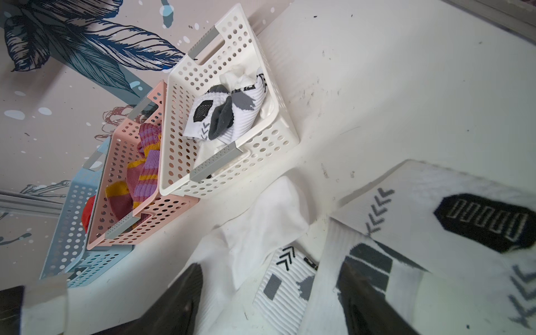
How far does the hand have to reach forward to get level with the grey-patched sock at (330, 260)?
Answer:
0.060 meters.
The grey-patched sock at (330, 260) is on the left or the right of the end effector?
Answer:
Right.
